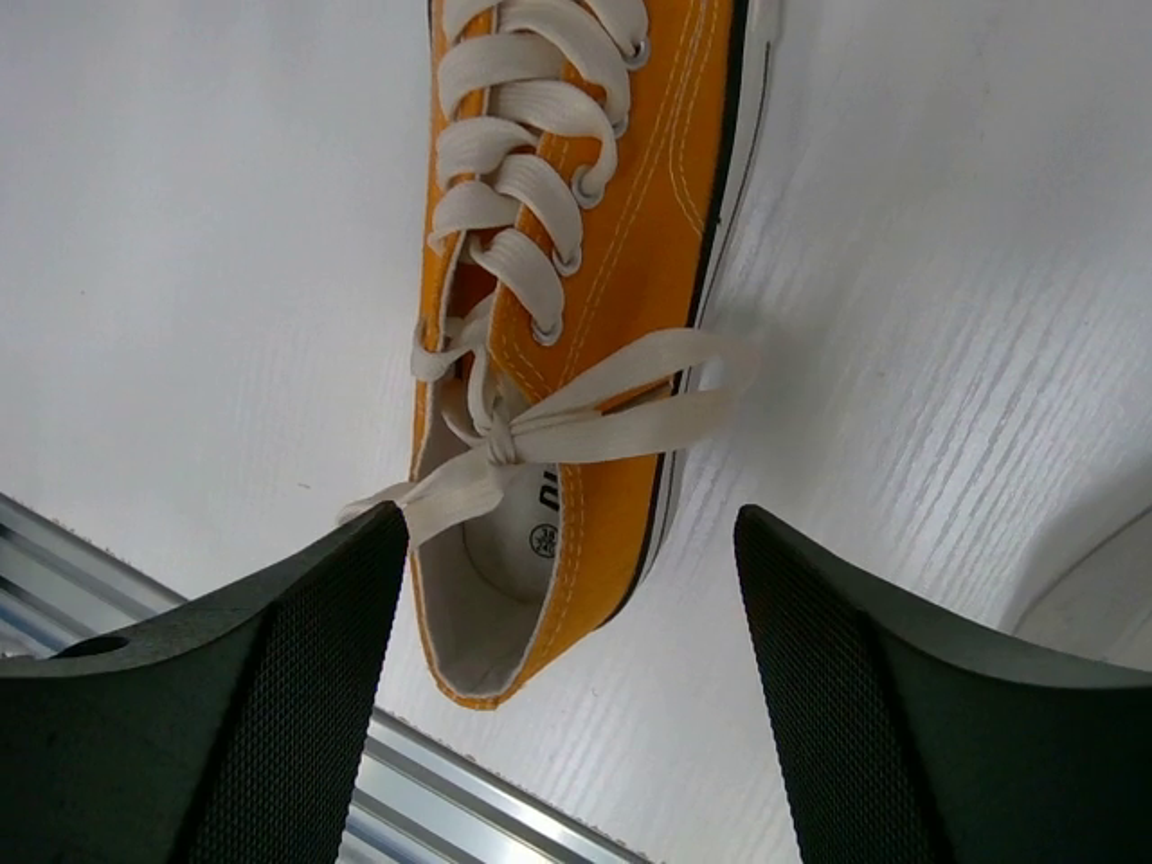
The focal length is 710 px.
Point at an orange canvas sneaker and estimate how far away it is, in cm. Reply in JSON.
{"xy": [598, 121], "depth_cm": 15.1}
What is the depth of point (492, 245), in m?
0.151
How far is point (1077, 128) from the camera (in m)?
0.171
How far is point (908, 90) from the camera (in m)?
0.180
